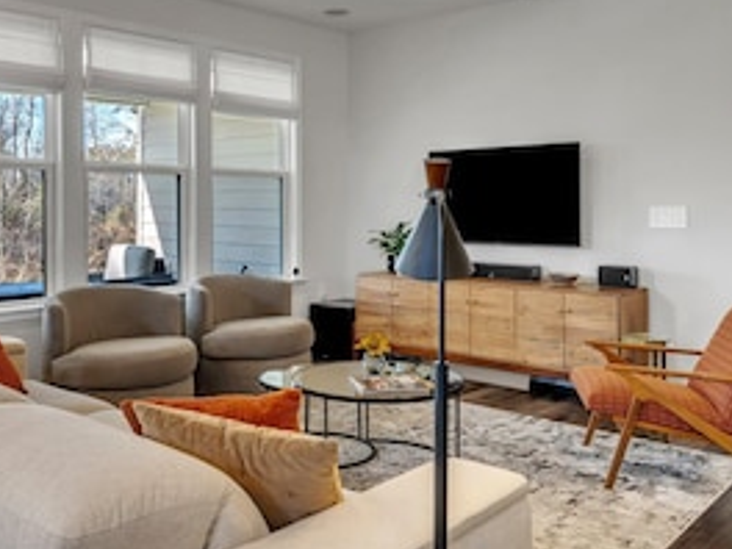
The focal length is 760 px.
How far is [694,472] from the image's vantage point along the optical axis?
12.6ft

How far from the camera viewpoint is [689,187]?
16.7 feet

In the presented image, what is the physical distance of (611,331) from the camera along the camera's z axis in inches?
194

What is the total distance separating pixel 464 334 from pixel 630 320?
3.68ft

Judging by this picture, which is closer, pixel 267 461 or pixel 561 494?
pixel 267 461

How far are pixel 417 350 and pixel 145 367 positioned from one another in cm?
231

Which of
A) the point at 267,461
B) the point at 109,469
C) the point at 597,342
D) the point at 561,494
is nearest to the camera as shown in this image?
the point at 109,469

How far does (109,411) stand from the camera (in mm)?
2838

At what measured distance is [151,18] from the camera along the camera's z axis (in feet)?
16.8

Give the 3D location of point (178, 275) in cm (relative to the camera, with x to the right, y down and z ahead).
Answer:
(-139, -1, 548)

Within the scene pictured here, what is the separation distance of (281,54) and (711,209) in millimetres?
3390

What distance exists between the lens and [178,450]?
1552mm

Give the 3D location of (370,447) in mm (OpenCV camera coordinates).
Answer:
(2, 842, 3843)

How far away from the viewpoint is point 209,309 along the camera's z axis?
198 inches

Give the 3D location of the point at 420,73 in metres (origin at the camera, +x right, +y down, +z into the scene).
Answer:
(0.43, -1.71, 6.32)

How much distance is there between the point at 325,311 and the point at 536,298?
68.4 inches

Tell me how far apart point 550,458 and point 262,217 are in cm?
314

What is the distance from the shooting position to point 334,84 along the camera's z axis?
6.65 m

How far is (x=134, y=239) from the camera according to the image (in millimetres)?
5232

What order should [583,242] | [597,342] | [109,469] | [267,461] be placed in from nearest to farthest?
[109,469], [267,461], [597,342], [583,242]

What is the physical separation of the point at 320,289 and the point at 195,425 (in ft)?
16.7

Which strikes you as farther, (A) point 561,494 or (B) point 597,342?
(B) point 597,342

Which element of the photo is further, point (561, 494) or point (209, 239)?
point (209, 239)
